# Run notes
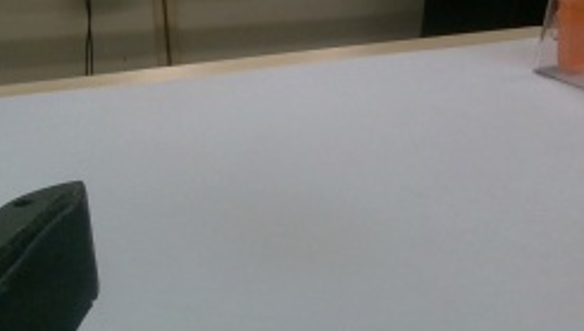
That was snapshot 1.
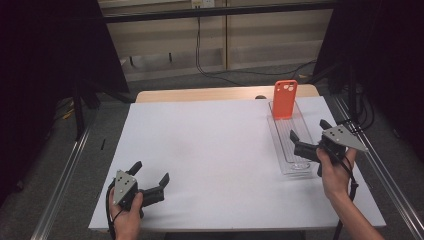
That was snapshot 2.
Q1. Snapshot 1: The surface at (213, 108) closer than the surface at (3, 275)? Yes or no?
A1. no

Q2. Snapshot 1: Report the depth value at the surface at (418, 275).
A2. Seen from the camera, the surface at (418, 275) lies at a depth of 0.239 m.

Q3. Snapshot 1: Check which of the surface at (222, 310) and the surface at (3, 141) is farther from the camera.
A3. Of the two, the surface at (222, 310) and the surface at (3, 141), the farther is the surface at (3, 141).

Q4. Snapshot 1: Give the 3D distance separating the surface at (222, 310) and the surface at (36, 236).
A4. Between the surface at (222, 310) and the surface at (36, 236), the distance is 0.151 m.

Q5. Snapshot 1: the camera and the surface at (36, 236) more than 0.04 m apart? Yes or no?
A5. yes

